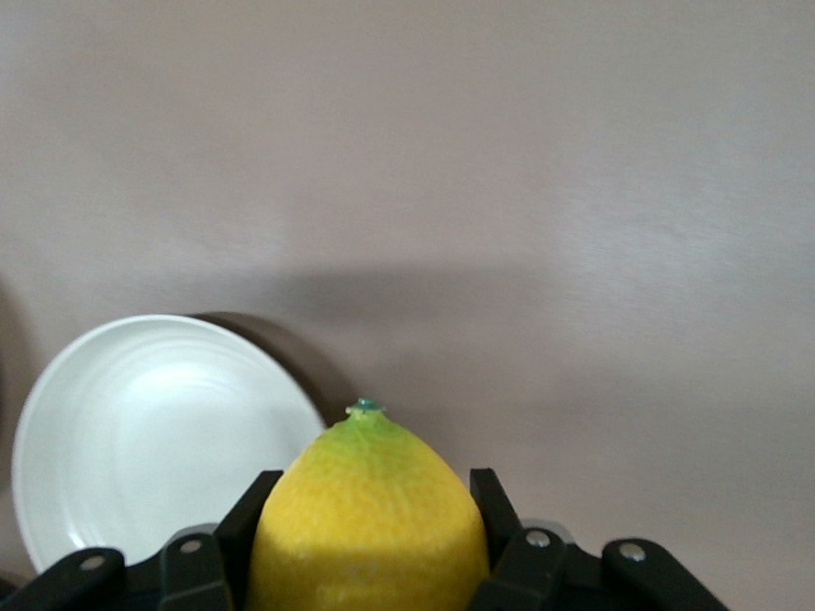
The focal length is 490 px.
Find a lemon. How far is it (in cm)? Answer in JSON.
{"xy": [369, 527], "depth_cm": 10.4}
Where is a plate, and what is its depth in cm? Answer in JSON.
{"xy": [150, 423], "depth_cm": 28.2}
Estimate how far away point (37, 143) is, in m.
0.287
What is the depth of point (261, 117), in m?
0.261
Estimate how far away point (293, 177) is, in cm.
26.0
